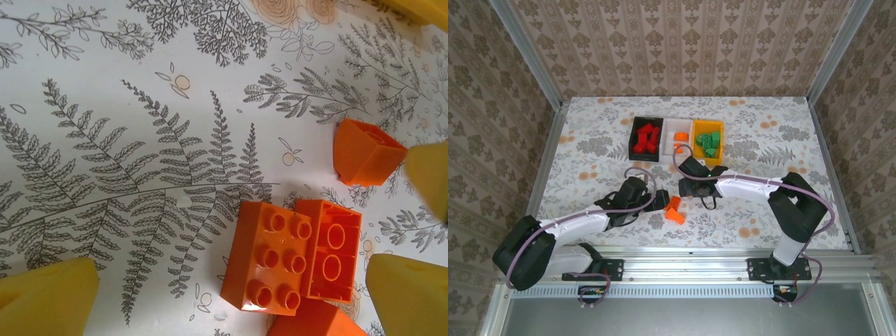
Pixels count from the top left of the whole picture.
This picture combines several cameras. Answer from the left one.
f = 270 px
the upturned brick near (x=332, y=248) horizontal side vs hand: right
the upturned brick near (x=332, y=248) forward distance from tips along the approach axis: 39 mm
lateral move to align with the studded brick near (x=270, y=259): right by 18 mm
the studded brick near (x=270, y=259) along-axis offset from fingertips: 24 mm
